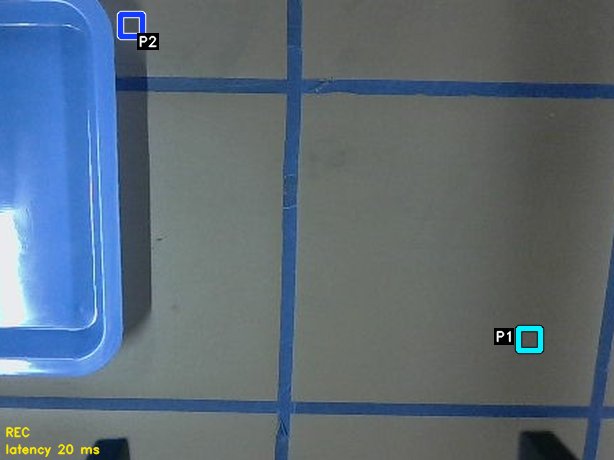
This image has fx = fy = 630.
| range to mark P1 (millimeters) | 484 |
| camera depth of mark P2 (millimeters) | 420 |
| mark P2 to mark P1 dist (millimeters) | 365 |
